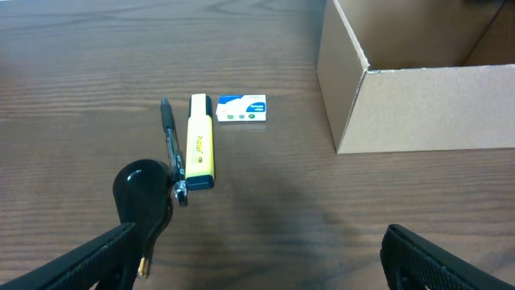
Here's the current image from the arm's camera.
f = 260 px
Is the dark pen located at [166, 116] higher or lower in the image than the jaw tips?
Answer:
higher
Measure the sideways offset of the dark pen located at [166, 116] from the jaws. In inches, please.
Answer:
4.0 in left
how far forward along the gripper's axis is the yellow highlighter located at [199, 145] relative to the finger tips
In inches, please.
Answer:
about 6.0 in
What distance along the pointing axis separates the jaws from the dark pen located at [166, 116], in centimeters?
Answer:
about 19.7 cm
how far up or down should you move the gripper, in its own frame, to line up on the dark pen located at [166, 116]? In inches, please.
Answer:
1.0 in down
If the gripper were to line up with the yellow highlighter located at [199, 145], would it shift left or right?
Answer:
left
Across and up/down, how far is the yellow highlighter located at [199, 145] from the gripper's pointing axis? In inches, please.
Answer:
2.3 in left, 1.5 in down
